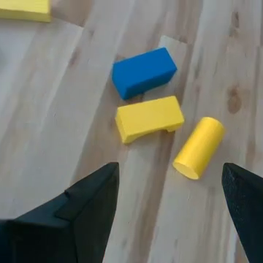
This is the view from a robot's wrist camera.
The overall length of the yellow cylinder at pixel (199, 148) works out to 6.6 cm.
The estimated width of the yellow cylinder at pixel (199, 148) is 3.0 cm.
